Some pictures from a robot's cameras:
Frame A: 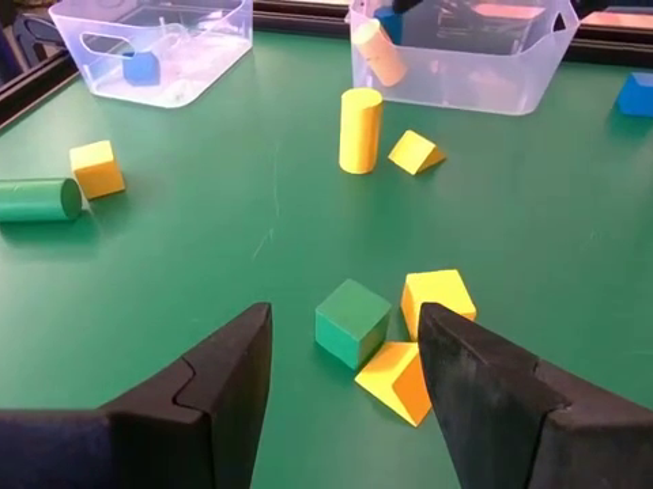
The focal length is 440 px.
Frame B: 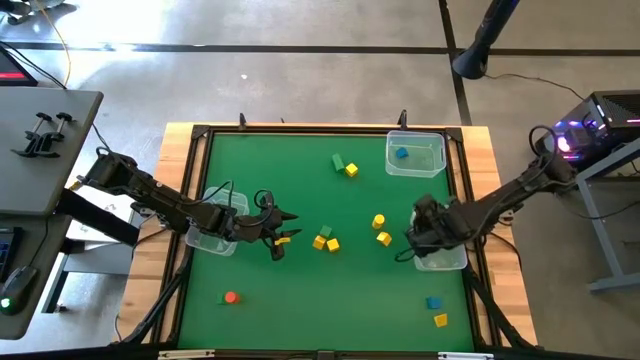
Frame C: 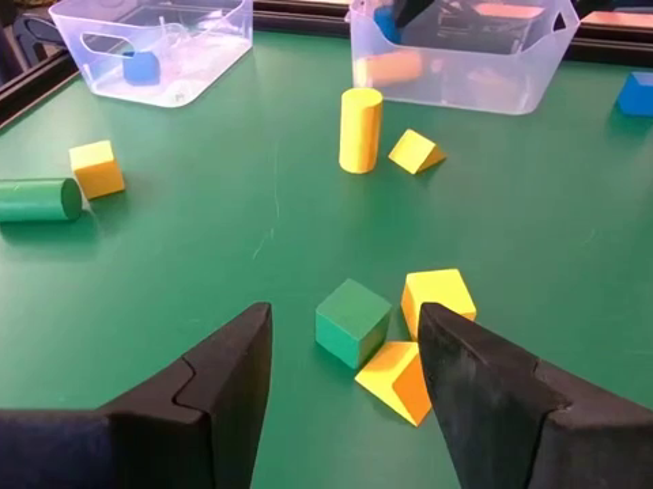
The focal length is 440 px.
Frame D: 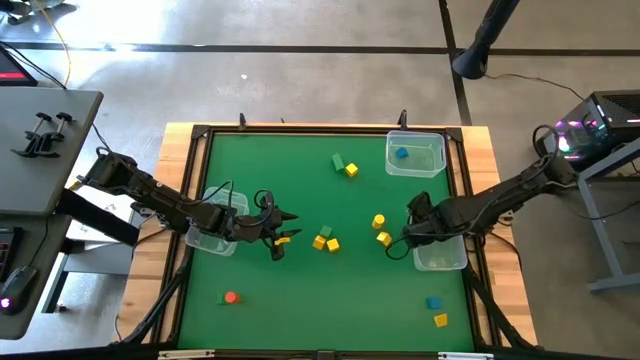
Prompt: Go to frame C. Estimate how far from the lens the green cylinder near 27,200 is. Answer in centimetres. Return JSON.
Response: {"answer_cm": 30.4}

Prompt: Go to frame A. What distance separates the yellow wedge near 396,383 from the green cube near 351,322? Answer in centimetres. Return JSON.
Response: {"answer_cm": 3.7}

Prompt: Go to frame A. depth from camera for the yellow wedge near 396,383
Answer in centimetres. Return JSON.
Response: {"answer_cm": 21.6}

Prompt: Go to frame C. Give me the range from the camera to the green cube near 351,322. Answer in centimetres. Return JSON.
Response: {"answer_cm": 22.5}

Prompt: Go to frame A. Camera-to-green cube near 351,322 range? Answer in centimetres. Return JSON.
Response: {"answer_cm": 22.5}

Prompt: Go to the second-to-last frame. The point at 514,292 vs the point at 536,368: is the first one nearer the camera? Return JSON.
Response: {"answer": false}

